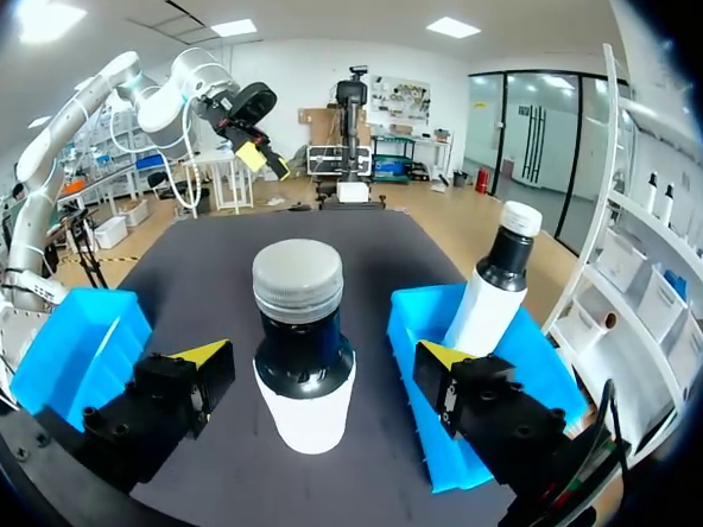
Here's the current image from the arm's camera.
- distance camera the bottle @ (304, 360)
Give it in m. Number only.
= 0.115
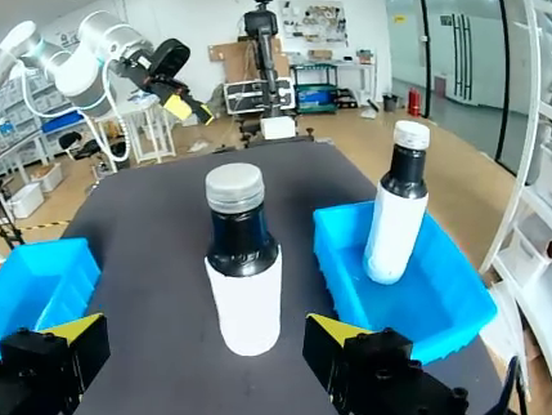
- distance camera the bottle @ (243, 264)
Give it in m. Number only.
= 0.197
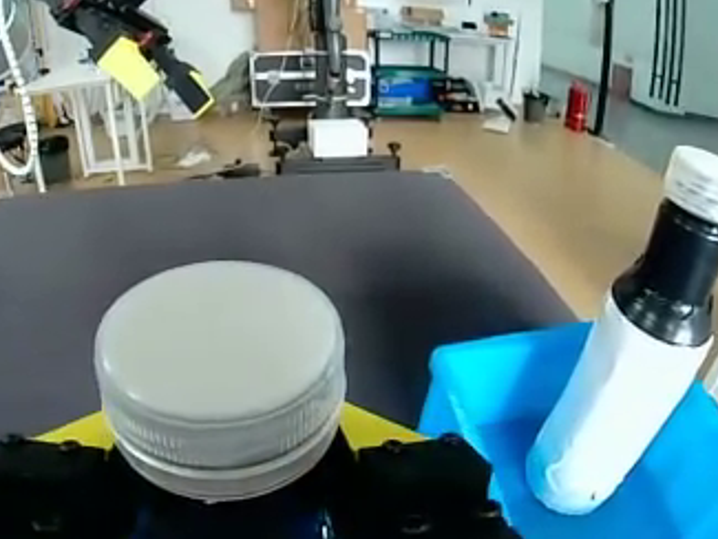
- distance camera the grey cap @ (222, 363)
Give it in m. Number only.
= 0.071
